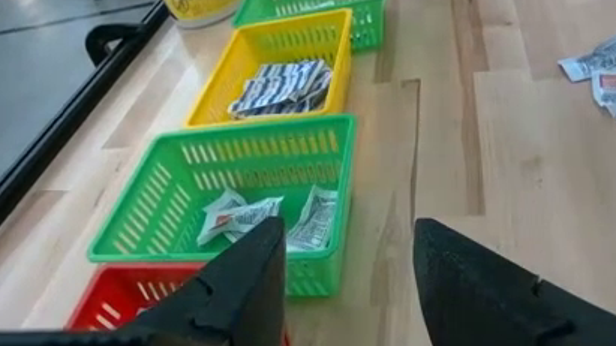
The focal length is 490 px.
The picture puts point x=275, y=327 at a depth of 95 mm.
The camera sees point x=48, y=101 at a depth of 2754 mm.
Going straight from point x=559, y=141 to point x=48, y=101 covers 2964 mm.
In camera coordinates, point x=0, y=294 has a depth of 371 mm.
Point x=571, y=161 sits 314 mm from the camera.
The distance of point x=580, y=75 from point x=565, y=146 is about 79 mm.
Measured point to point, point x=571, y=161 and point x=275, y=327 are 285 mm apart.
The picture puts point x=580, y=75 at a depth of 367 mm.
